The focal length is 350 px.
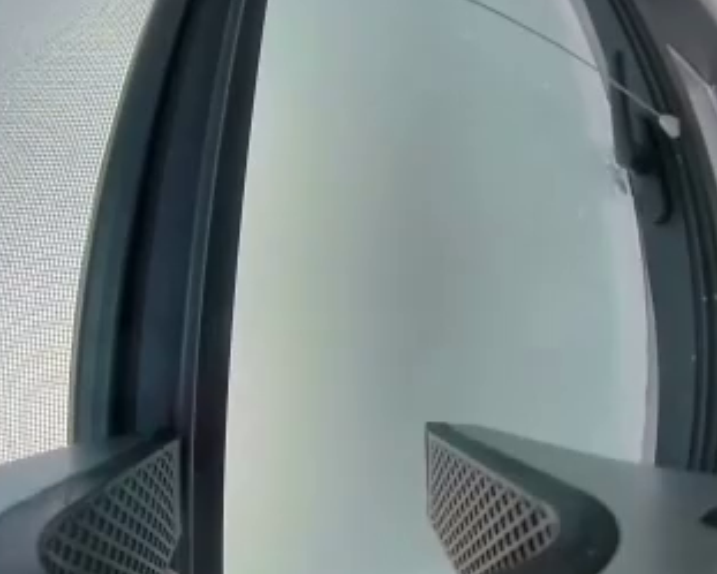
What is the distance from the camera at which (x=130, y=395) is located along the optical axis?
0.310ft

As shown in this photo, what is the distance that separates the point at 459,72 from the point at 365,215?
165mm

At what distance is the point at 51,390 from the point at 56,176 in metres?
0.119

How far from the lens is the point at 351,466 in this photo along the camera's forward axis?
0.615 ft

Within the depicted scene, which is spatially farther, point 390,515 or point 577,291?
point 577,291

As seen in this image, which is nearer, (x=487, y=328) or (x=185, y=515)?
(x=185, y=515)

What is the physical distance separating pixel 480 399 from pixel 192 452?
0.185 m

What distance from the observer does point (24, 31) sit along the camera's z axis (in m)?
0.137

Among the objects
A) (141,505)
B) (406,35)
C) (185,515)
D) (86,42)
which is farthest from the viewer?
(406,35)

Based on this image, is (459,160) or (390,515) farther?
(459,160)

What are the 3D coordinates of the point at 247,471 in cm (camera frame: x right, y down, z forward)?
(-5.6, 9.9, 16.6)

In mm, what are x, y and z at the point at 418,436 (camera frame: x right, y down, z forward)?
(38, 91, 205)

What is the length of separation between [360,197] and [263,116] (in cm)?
7.9

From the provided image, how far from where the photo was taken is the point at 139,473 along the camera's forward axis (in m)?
0.074

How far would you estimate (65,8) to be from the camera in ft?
0.491

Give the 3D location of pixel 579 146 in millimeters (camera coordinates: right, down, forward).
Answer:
(221, -134, 306)

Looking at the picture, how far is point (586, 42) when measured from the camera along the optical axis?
14.21 inches

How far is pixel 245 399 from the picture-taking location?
171 mm

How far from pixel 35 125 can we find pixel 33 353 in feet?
0.445

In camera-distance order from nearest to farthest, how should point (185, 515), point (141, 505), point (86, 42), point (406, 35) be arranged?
point (141, 505) < point (185, 515) < point (86, 42) < point (406, 35)

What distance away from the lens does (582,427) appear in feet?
0.857

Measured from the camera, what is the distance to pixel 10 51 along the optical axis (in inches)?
5.25

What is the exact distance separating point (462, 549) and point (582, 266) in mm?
262
